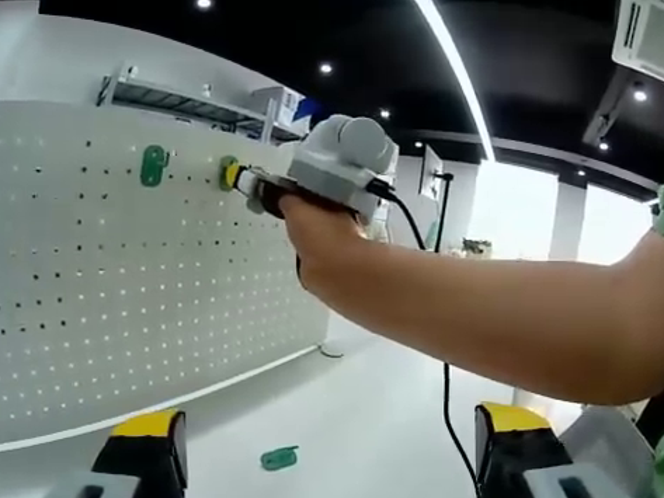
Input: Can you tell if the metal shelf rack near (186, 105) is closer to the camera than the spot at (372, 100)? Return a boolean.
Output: True
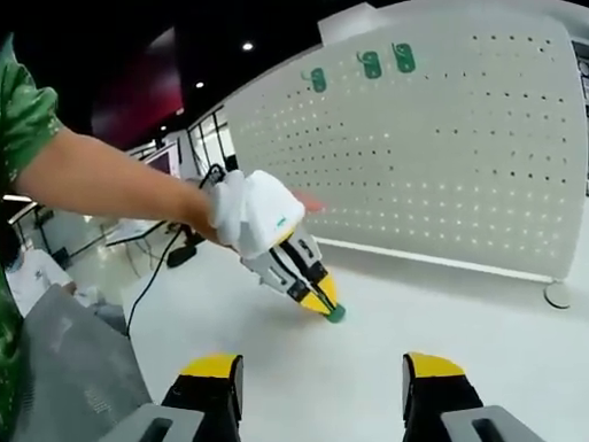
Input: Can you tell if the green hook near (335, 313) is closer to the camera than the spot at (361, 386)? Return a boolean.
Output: False
